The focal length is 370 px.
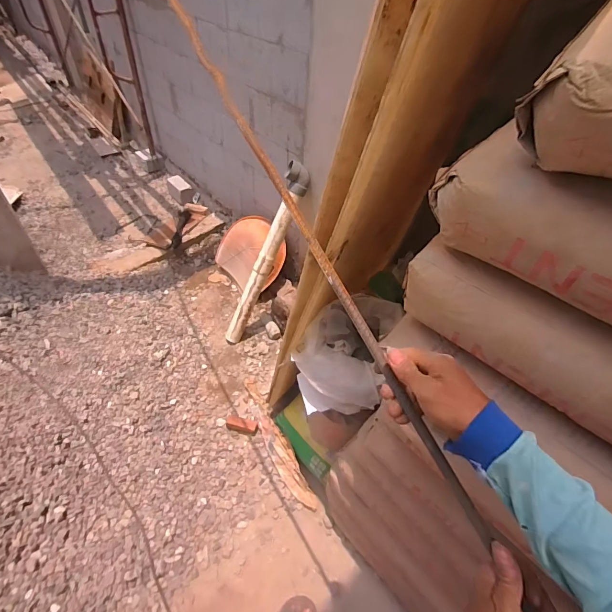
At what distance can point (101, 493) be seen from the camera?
4.114 feet

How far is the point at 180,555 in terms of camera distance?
1.235 m

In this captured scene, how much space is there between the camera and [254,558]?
127.7 cm

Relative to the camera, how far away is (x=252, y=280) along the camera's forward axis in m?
1.753

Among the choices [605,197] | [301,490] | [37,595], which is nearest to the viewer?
[605,197]

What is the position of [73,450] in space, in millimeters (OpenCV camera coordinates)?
(-833, 514, 1288)

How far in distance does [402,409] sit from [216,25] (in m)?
1.955

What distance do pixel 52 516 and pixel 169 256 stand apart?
158.9 centimetres

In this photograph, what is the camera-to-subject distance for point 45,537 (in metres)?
1.093

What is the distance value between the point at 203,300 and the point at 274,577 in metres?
1.365

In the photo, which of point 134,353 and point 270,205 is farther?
point 270,205

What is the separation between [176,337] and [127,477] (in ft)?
2.303

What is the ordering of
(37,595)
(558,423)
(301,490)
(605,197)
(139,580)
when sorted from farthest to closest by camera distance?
1. (301,490)
2. (139,580)
3. (37,595)
4. (558,423)
5. (605,197)

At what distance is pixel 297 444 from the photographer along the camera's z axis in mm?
1452

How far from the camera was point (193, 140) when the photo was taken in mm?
2532

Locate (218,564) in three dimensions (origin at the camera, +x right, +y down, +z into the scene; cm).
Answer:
(-29.3, 85.2, 124.8)

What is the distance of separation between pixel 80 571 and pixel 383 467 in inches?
38.22

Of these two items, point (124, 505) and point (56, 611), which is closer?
point (56, 611)

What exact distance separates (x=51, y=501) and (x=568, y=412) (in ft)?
4.626

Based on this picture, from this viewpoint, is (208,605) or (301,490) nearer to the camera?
(208,605)

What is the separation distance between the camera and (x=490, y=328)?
49.1cm

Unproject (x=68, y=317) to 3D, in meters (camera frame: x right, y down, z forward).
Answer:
(-1.130, 0.055, 1.673)

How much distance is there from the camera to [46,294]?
1.713 metres
